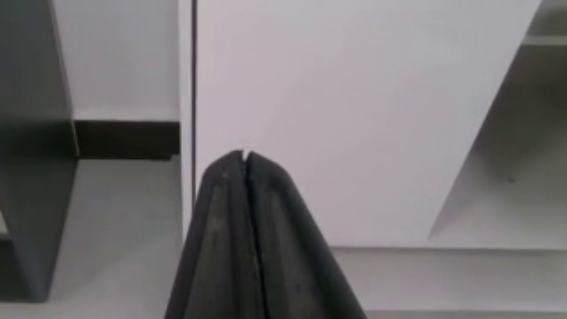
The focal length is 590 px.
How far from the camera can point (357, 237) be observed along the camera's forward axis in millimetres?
603

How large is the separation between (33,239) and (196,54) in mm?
315

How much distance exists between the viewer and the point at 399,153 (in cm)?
52.4

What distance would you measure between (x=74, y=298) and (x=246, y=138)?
33.8 centimetres

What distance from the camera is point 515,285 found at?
2.488 feet

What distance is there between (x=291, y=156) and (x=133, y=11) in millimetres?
297

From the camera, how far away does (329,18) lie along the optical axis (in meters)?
0.421

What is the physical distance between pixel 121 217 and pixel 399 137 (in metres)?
0.415

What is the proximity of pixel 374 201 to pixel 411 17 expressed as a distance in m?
0.195

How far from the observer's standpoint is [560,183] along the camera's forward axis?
2.368 ft

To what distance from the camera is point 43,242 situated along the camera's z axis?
647 millimetres

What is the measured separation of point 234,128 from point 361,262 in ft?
1.035

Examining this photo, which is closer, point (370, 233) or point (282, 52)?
point (282, 52)

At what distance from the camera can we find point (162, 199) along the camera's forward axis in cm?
80.1

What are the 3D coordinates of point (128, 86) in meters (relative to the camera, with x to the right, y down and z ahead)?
(-0.203, -0.094, 0.756)

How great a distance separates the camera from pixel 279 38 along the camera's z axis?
0.428 m

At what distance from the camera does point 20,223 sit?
56.7 centimetres

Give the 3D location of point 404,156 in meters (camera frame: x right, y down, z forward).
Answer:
(0.101, -0.001, 0.527)

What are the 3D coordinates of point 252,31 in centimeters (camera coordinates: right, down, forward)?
(-2.3, -8.9, 42.0)

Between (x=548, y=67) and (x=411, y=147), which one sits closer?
(x=411, y=147)

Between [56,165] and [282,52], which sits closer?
[282,52]
